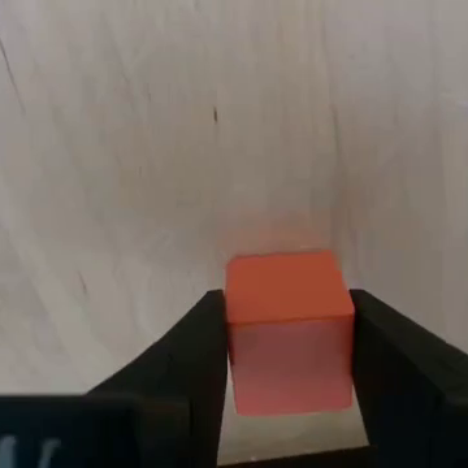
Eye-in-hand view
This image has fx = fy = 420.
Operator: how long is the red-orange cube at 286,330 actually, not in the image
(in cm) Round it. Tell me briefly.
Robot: It's about 4 centimetres long.
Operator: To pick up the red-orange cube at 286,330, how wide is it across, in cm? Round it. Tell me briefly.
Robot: About 3 centimetres across.
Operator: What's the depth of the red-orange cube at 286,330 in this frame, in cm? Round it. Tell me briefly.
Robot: It's about 9 centimetres away.
